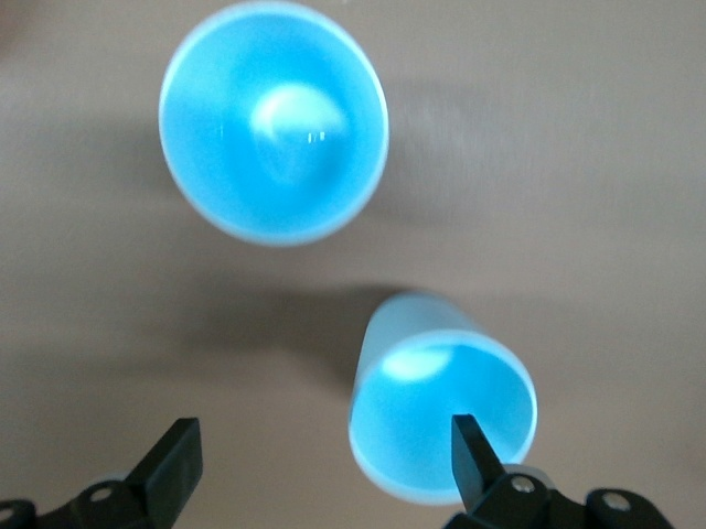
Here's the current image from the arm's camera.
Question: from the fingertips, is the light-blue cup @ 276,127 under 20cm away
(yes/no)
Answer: yes

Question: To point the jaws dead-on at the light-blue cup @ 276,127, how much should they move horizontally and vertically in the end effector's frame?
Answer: left 3.1cm; up 12.6cm

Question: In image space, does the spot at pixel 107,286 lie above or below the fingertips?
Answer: above

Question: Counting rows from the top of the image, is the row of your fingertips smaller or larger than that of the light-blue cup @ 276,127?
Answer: larger

